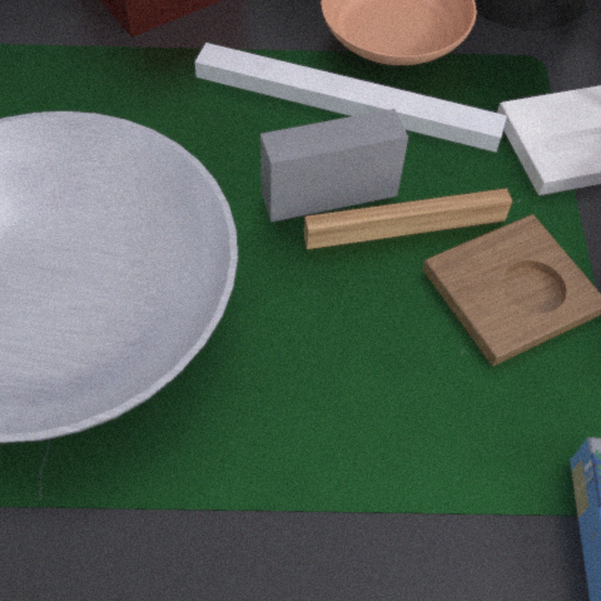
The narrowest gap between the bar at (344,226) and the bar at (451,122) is 4.0 cm.
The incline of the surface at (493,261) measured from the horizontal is 0 deg.
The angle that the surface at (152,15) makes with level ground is 90 deg.
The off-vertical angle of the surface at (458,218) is 0 deg.
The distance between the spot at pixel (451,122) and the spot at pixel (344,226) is 9.7 cm.
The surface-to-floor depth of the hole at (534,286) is 0.6 cm.
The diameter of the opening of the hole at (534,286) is 3.1 cm.
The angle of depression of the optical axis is 57 deg.
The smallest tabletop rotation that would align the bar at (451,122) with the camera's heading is 74 deg.
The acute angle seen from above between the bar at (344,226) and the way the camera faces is 76 deg.
